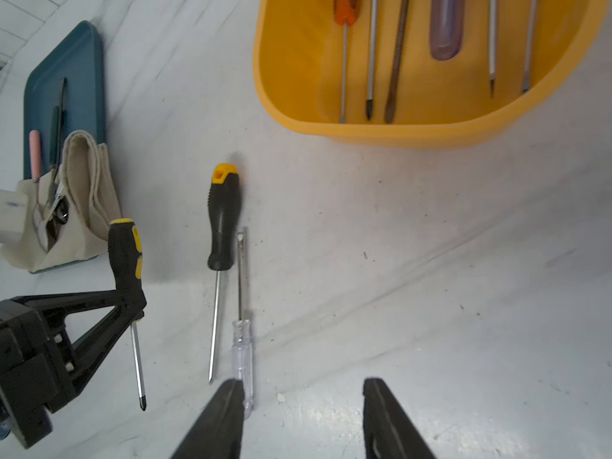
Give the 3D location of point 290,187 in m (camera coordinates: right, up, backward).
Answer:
(-0.013, 0.032, -0.247)

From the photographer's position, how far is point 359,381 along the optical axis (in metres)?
0.212

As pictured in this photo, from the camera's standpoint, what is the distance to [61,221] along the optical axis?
1.357ft

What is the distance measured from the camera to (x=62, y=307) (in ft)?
0.624

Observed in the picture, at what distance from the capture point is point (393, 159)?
20.7cm

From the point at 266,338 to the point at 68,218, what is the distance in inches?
13.40

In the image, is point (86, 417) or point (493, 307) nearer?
point (493, 307)

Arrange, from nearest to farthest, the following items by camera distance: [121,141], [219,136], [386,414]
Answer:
1. [386,414]
2. [219,136]
3. [121,141]

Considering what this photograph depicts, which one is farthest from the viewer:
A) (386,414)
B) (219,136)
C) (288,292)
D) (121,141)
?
(121,141)

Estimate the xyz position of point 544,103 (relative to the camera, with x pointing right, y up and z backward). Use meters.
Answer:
(0.134, 0.066, -0.168)

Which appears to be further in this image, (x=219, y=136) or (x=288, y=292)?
(x=219, y=136)

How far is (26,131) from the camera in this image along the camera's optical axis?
0.498m

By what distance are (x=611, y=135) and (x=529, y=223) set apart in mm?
54

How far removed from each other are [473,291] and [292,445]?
0.173 m

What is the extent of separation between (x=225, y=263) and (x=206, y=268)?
0.117 ft

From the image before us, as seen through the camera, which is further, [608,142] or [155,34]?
[155,34]

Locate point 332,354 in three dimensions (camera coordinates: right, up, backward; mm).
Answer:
(19, -86, -222)

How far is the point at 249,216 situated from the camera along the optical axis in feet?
0.871

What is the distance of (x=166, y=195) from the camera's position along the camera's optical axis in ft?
1.059

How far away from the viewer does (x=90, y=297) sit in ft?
0.662

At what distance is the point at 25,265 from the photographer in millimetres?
437

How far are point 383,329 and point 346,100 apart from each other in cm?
15.6

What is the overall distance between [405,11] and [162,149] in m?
0.267
